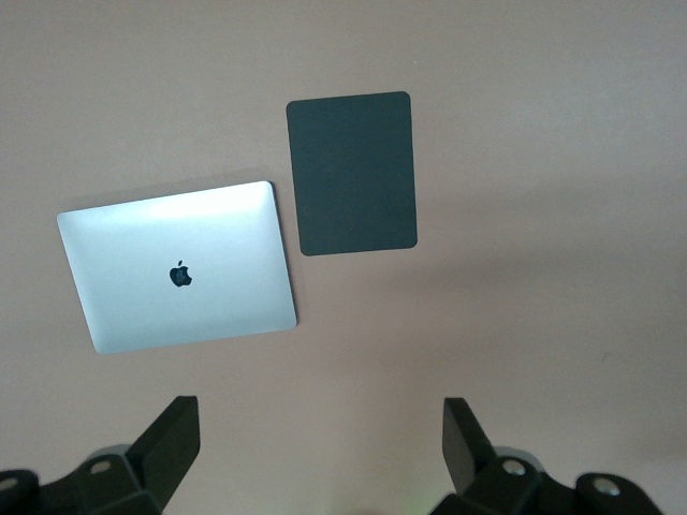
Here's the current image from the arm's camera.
I want to know how far the point at (170, 187) is from the camera.
Options: 57.0 centimeters | 21.7 centimeters | 92.2 centimeters | 35.2 centimeters
=> 57.0 centimeters
Can you measure the point at (342, 307) to the point at (170, 187)?
Options: 8.3 centimeters | 15.6 centimeters | 29.3 centimeters
=> 29.3 centimeters
Depth estimate for the point at (389, 369), please.
Options: 122.3 centimeters | 31.9 centimeters | 62.5 centimeters | 16.3 centimeters
=> 62.5 centimeters
What is the distance between the point at (494, 370) and the point at (91, 318), measured point to point?
Options: 27.3 centimeters | 18.4 centimeters | 60.1 centimeters | 40.5 centimeters
=> 60.1 centimeters
What distance is the point at (408, 39) from the camera at?
Options: 53.0 centimeters | 79.4 centimeters
=> 53.0 centimeters
